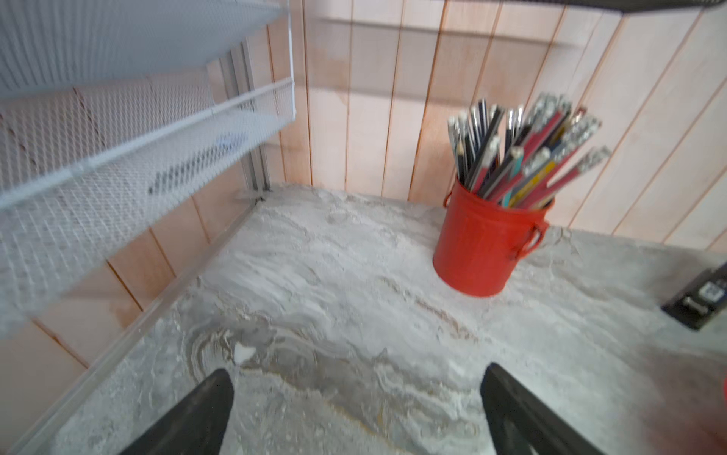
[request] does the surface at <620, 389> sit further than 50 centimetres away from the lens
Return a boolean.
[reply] false
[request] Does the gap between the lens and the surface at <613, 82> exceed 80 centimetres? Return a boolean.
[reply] false
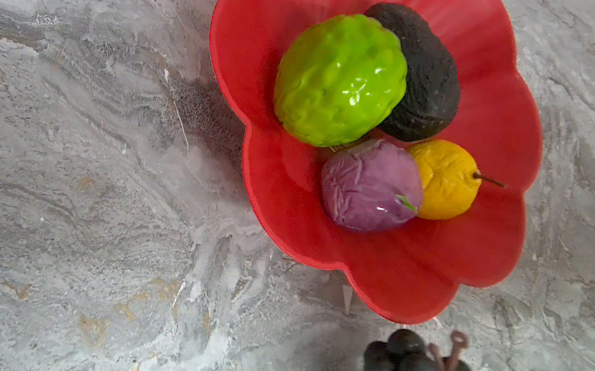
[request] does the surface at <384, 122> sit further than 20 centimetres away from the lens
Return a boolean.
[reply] true
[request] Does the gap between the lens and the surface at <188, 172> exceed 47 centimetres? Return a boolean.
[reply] false
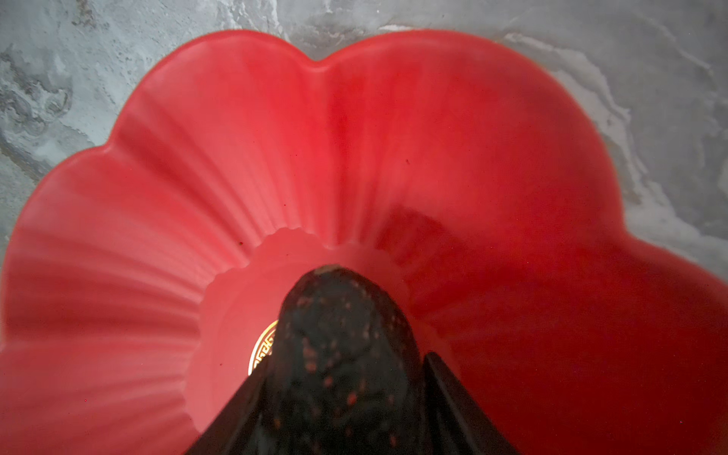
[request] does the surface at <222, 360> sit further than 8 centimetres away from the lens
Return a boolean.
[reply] true
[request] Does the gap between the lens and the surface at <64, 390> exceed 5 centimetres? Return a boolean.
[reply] true
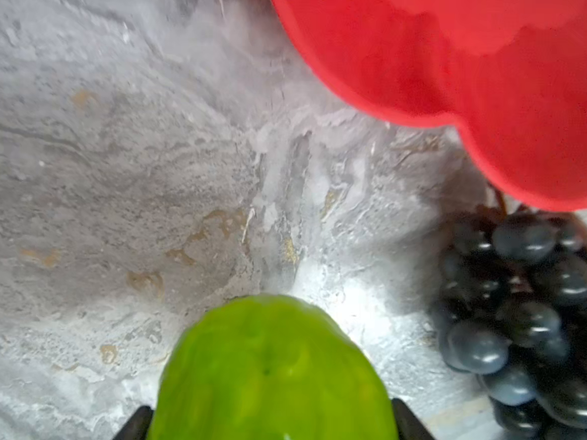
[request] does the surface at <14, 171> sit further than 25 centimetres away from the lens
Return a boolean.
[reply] false
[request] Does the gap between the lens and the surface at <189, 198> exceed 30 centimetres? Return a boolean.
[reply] false
